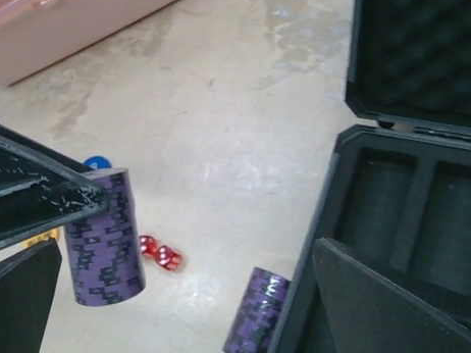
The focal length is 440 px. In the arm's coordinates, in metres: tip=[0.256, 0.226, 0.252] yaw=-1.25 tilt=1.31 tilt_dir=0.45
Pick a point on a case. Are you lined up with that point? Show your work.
Case: pixel (469, 201)
Spot straight below the gripper: (334, 332)
Offset right in the picture ≈ 0.111 m
Offset up in the picture ≈ 0.070 m
Picture right, in the arm's axes = (cos(yaw), sin(yaw)) = (cos(-1.25), sin(-1.25)) = (0.315, -0.949)
Picture up, in the arm's axes = (-sin(yaw), cos(yaw)) = (0.949, 0.315)
Move = offset right × picture right + offset up × picture up = 0.111 × (0.315, -0.949) + 0.070 × (0.949, 0.315) = (0.101, -0.083) m
Target = tip + move = (0.256, 0.226) + (0.101, -0.083) = (0.357, 0.143) m
Length of the move = √(0.101² + (-0.083)²) = 0.131 m
Lined up (within 0.02 m)? 0.131 ≥ 0.02, so no
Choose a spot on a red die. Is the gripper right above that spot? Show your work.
Red die: pixel (168, 259)
Spot straight below the gripper: (334, 332)
Offset right in the picture ≈ -0.132 m
Offset up in the picture ≈ 0.069 m
Picture right, in the arm's axes = (cos(yaw), sin(yaw)) = (cos(-1.25), sin(-1.25)) = (0.315, -0.949)
Picture up, in the arm's axes = (-sin(yaw), cos(yaw)) = (0.949, 0.315)
Move = offset right × picture right + offset up × picture up = -0.132 × (0.315, -0.949) + 0.069 × (0.949, 0.315) = (0.024, 0.147) m
Target = tip + move = (0.256, 0.226) + (0.024, 0.147) = (0.280, 0.373) m
Length of the move = √(0.024² + 0.147²) = 0.149 m
Lined up (within 0.02 m)? 0.149 ≥ 0.02, so no
